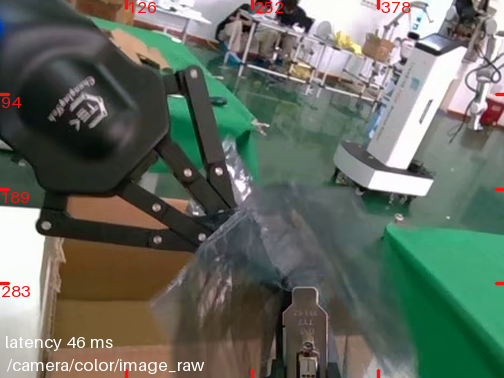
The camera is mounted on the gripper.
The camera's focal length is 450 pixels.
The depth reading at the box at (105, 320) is 1.9 ft.
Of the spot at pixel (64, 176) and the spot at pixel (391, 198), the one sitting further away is the spot at pixel (391, 198).
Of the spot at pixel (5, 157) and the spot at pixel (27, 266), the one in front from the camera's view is the spot at pixel (27, 266).
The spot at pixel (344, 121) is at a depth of 16.2 ft.
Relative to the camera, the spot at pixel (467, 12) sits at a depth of 10.2 ft.
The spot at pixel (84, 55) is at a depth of 0.7 ft.
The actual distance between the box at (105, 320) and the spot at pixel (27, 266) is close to 0.5 ft.
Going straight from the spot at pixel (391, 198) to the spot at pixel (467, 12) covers 4.6 ft.
